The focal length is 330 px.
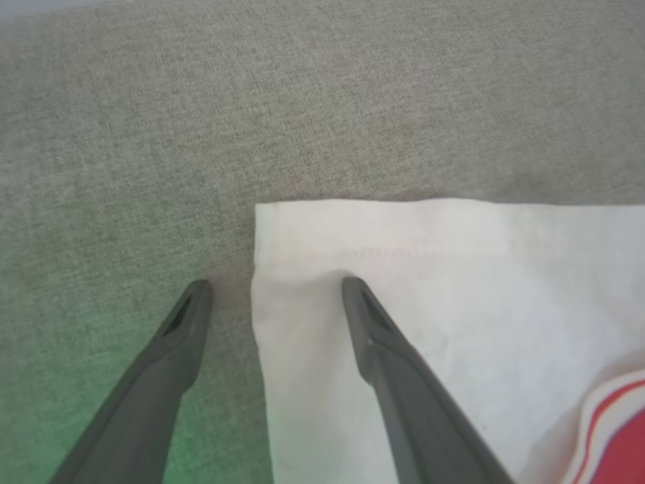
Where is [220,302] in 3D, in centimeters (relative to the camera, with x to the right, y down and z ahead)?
(-3.3, 1.9, 10.3)

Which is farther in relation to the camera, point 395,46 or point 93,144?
point 395,46

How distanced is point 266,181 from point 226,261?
0.031 m

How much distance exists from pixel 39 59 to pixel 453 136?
0.510 ft

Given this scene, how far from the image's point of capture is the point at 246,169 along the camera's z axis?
11.1 centimetres

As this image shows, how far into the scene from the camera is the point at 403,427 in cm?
6.6

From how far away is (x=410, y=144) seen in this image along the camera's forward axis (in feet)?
0.426

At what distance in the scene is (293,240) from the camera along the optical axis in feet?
0.364

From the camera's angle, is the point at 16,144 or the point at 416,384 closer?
the point at 416,384

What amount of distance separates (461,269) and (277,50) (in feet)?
0.351

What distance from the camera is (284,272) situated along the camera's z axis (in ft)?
0.356

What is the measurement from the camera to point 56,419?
0.087 meters

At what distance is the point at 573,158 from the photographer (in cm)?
15.2

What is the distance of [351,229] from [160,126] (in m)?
0.075

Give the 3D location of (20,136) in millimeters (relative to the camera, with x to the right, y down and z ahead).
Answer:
(-98, -34, 92)

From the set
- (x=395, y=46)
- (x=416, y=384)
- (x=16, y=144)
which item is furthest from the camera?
(x=395, y=46)

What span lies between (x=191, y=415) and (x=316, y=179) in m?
0.086

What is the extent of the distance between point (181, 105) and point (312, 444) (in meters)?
0.119

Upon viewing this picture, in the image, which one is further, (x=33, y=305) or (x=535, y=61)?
(x=535, y=61)

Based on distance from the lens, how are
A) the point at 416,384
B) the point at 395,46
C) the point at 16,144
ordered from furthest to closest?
the point at 395,46 → the point at 16,144 → the point at 416,384

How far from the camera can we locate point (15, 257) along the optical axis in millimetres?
88

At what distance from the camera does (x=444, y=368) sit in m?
0.118

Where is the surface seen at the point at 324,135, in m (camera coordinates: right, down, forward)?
(0.000, -0.040, 0.120)
